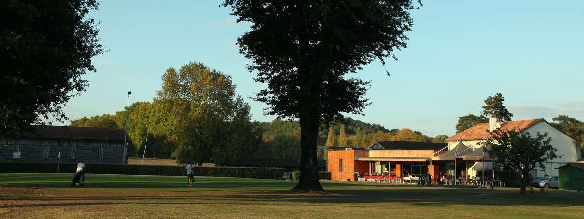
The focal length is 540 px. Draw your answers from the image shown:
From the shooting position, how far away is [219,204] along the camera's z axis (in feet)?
59.5

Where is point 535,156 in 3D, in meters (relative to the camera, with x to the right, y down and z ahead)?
(12.79, 2.46, 28.56)

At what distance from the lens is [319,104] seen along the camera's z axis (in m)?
25.4

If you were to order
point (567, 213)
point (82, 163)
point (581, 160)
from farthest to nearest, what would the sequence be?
point (581, 160) > point (82, 163) > point (567, 213)

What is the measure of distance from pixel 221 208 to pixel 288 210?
2095mm

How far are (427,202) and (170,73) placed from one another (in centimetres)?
5052

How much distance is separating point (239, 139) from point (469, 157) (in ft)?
107

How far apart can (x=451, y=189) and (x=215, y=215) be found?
26.5 m

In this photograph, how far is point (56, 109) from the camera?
2459 cm

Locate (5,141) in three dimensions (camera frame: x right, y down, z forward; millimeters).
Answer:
(-18200, 2038, 34438)

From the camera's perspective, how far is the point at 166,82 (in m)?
67.2

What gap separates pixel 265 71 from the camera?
27766 millimetres

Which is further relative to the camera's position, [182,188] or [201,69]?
[201,69]

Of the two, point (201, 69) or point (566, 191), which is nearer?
point (566, 191)

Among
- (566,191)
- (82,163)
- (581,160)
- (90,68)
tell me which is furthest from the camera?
(581,160)

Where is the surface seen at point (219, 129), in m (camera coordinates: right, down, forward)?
(-9.08, 2.57, 68.19)

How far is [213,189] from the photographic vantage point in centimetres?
2966

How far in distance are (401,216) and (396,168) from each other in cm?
4634

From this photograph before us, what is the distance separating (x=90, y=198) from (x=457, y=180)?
38.0 meters

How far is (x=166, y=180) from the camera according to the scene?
42.8m

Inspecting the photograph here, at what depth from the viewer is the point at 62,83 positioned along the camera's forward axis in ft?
64.2

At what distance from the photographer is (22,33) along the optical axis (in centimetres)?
1695

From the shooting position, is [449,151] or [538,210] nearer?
[538,210]
